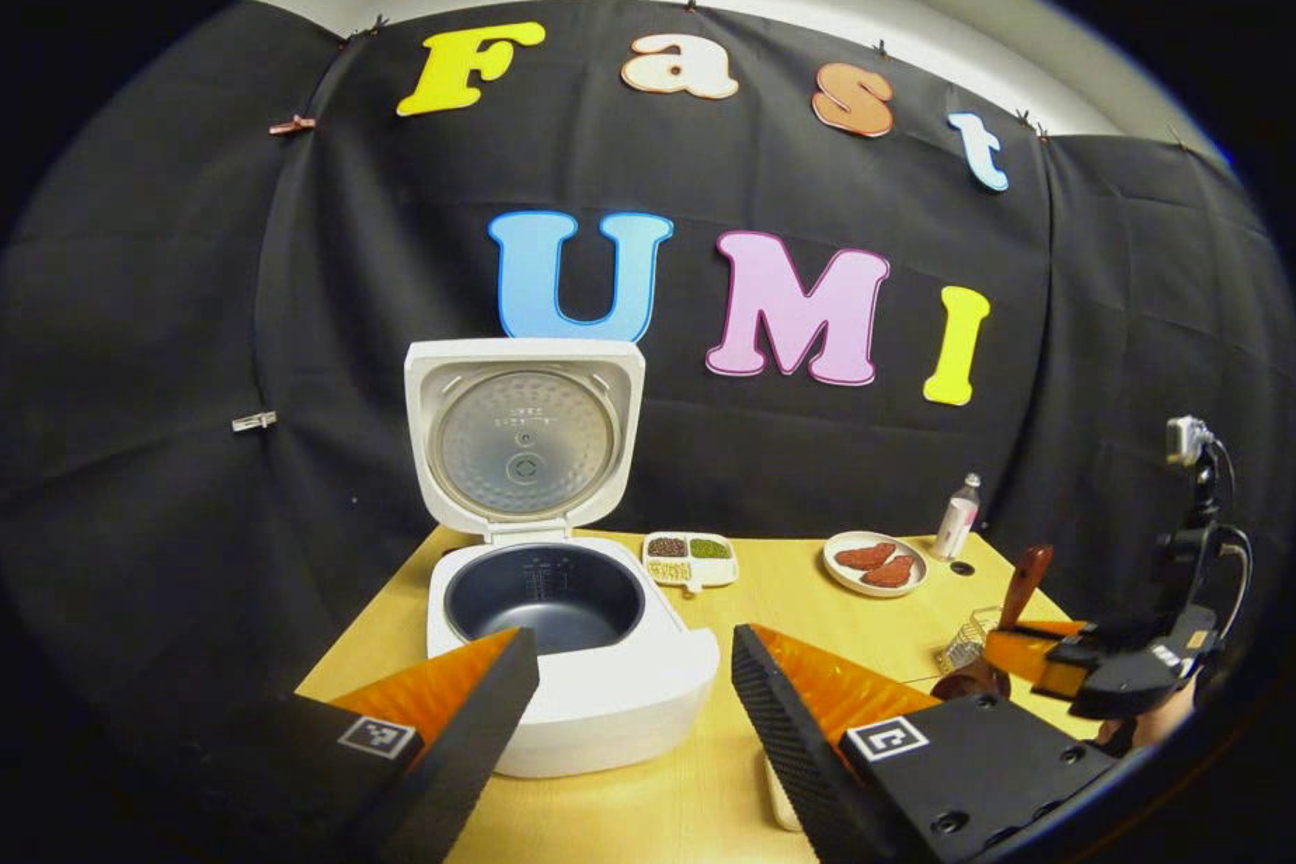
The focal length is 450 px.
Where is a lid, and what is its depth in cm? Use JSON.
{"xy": [523, 401], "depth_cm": 43.1}
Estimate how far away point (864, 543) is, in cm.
75.4
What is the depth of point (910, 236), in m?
0.695
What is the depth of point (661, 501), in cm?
85.2
